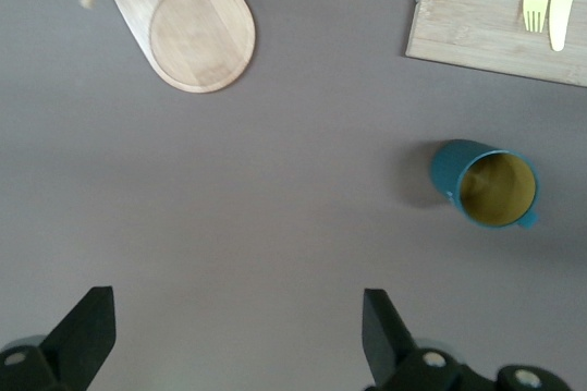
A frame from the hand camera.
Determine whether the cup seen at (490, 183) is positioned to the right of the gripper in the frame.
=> Yes
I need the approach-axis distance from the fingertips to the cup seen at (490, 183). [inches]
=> Roughly 13.2 inches
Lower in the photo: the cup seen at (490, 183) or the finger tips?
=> The finger tips
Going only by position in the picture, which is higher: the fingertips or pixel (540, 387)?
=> The fingertips
